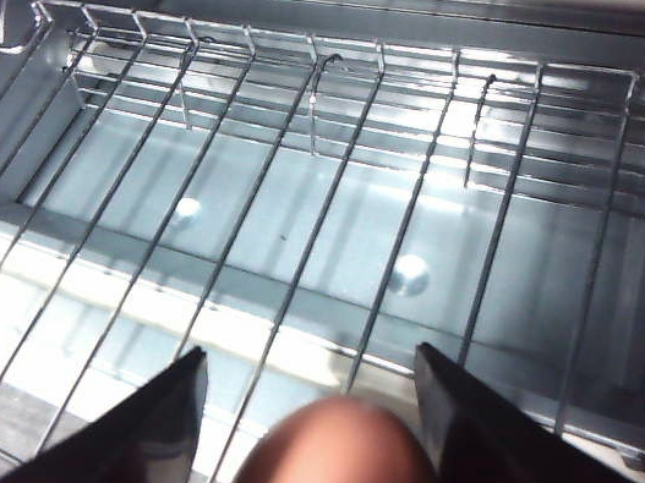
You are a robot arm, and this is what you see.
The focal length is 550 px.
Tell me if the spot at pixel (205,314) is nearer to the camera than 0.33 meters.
yep
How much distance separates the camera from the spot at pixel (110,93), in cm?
Close to 27 centimeters.
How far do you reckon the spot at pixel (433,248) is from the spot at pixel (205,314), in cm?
I get 9 centimeters.
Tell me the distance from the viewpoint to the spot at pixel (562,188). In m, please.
Around 0.22 meters.
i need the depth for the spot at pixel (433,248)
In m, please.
Approximately 0.22 meters.
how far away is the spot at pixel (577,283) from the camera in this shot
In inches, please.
Close to 8 inches.
